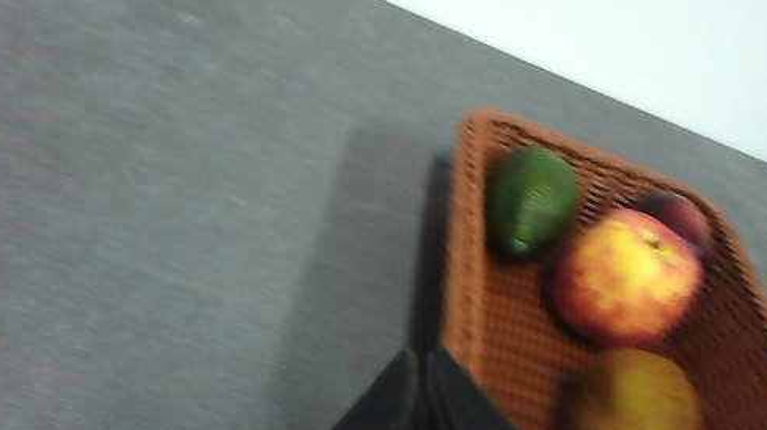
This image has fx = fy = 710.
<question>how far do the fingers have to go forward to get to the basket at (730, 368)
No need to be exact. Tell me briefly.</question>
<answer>Close to 0.23 m.</answer>
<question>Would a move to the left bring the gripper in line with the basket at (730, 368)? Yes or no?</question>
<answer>No</answer>
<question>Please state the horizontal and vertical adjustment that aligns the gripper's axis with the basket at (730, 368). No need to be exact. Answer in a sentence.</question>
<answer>Go 0.17 m to the right and 0.15 m down.</answer>
